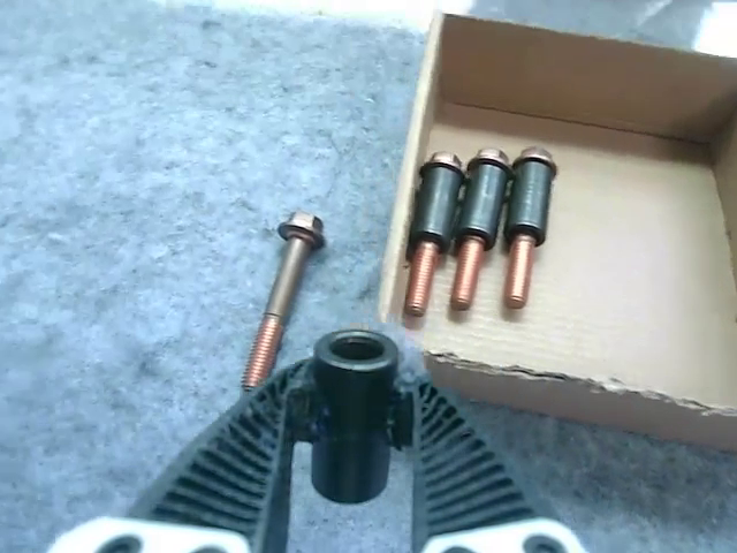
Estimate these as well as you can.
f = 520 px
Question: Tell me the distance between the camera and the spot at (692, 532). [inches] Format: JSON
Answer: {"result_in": 7.1}

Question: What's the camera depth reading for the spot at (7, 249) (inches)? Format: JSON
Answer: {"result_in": 8.5}

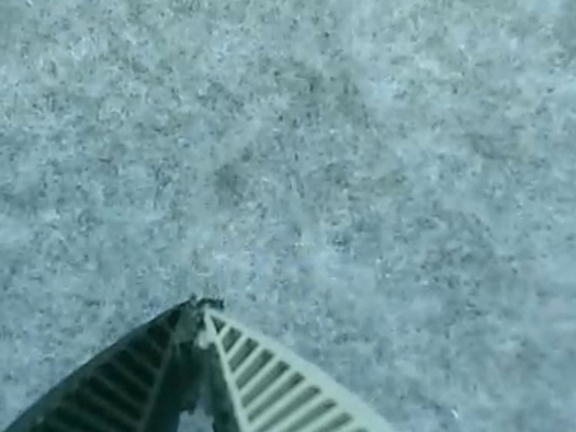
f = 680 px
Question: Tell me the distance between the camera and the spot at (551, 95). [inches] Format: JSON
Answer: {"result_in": 5.9}

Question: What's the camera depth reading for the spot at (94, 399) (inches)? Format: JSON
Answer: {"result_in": 3.9}

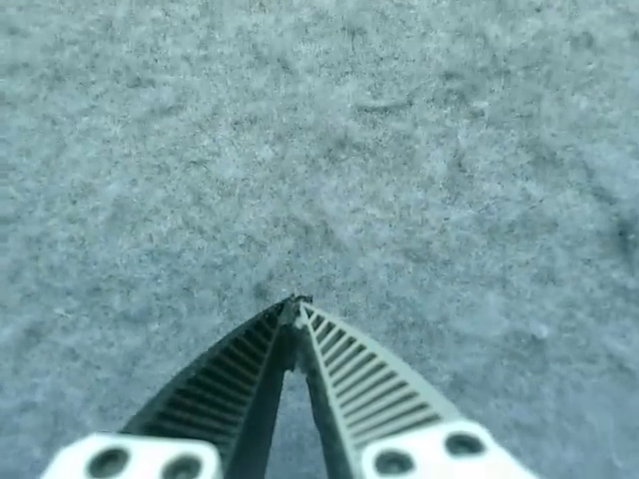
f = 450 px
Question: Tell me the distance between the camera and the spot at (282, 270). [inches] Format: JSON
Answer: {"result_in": 6.2}

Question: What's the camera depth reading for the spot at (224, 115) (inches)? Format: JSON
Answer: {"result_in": 6.8}

